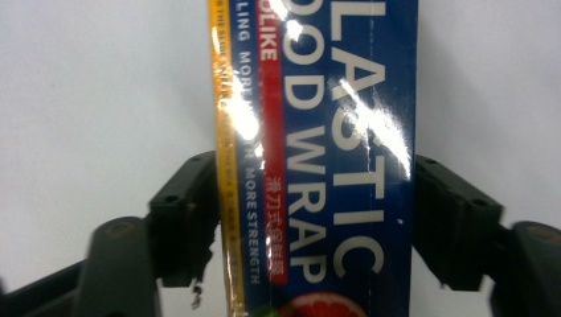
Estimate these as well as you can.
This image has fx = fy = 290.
- From this vantage point, how far off is pixel (171, 24)? A rough figure will do. Spell it out.
- Twelve centimetres.
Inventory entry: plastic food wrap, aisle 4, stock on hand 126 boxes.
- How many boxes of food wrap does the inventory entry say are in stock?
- 126 boxes
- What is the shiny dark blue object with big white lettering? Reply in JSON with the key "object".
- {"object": "box of plastic food wrap"}
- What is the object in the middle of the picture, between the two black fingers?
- It is a box of plastic food wrap.
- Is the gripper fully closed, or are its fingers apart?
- Open, fingers apart
- How far from pixel (171, 24) is pixel (44, 209)? A rough figure will do. Spell it out.
- Ten centimetres.
- Guess how far pixel (433, 157) is from the lens. A rough figure will do. Spell it out.
- Thirteen centimetres.
- I'm wondering how far pixel (90, 112) is from the box @ (318, 159). A rough figure will do. Spell it out.
- Ten centimetres.
